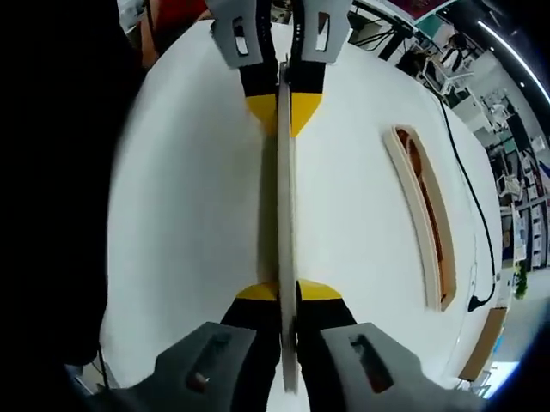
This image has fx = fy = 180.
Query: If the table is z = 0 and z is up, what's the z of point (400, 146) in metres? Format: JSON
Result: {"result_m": 0.020}
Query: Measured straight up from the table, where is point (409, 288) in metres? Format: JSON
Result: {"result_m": 0.000}
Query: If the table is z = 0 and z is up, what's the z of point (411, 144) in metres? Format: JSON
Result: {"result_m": 0.019}
